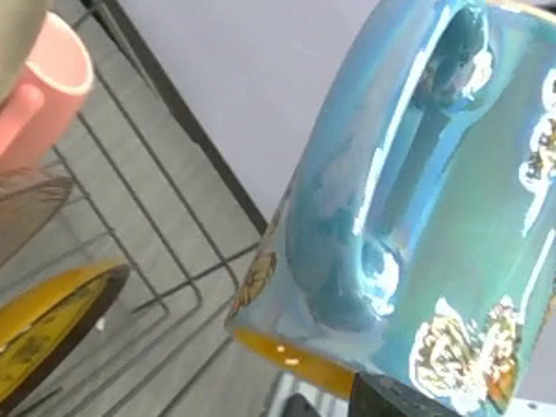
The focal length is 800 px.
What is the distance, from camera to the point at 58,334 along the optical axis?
37.8 centimetres

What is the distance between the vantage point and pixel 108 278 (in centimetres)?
33.7

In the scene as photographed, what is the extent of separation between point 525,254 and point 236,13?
584mm

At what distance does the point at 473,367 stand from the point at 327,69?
0.582 metres

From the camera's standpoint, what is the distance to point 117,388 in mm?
510

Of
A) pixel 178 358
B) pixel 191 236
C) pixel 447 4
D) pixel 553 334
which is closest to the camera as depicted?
pixel 447 4

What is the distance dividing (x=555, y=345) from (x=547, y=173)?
64.7 cm

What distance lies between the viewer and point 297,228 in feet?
0.633

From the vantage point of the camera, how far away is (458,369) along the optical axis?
0.213 metres

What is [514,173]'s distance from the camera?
0.222 meters

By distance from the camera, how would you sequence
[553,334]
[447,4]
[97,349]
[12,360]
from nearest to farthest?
[447,4] < [12,360] < [97,349] < [553,334]

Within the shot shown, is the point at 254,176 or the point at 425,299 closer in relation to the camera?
the point at 425,299

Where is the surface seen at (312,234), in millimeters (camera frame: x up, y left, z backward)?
(-6, -7, -190)

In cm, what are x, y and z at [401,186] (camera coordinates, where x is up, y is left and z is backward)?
(0.5, -3.0, -21.3)

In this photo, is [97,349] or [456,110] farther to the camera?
[97,349]

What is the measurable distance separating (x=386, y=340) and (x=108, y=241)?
1.343ft

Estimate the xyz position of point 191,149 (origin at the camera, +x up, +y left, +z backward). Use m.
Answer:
(0.056, 0.085, -0.773)

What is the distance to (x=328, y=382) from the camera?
8.34 inches

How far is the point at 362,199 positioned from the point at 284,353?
5.0 centimetres

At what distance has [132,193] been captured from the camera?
0.637 metres

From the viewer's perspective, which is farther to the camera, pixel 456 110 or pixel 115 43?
pixel 115 43

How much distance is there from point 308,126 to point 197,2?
0.157m

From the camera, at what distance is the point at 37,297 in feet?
0.920
